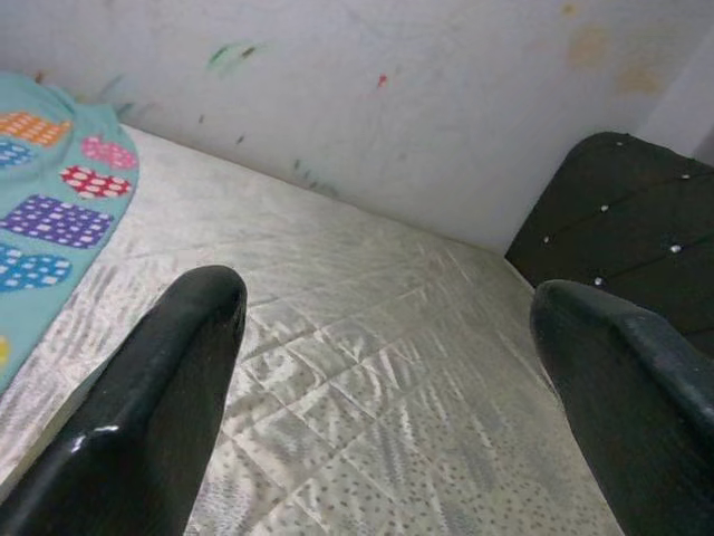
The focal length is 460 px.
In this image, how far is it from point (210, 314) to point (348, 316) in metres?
0.81

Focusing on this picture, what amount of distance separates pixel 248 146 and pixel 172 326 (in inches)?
54.10

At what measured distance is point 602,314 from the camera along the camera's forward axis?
78 millimetres

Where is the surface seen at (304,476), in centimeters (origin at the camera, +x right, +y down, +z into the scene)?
(-6.7, 24.6, 53.1)

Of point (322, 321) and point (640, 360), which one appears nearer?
point (640, 360)

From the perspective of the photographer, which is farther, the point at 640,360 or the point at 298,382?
the point at 298,382

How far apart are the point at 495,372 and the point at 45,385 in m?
0.78

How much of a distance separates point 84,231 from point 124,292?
0.17 metres

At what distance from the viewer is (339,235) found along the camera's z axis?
3.988 feet

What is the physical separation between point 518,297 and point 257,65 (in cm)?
102.5

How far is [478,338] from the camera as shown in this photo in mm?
1036

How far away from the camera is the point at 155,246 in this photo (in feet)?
2.63

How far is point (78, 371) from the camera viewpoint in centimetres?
52.4

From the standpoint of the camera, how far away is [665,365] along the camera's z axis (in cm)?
6.5

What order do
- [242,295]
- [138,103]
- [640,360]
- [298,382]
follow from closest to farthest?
[640,360], [242,295], [298,382], [138,103]

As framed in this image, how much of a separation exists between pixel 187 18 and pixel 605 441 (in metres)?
1.39

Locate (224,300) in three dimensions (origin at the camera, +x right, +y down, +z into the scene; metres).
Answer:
(-0.026, 0.006, 0.085)

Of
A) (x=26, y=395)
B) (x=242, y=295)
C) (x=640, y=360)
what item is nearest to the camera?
(x=640, y=360)

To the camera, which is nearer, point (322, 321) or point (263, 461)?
point (263, 461)

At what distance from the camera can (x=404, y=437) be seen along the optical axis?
2.153 ft

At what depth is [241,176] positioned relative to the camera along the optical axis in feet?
4.16

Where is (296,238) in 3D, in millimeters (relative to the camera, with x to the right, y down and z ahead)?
(-154, -70, 1078)

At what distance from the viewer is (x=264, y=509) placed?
18.72 inches
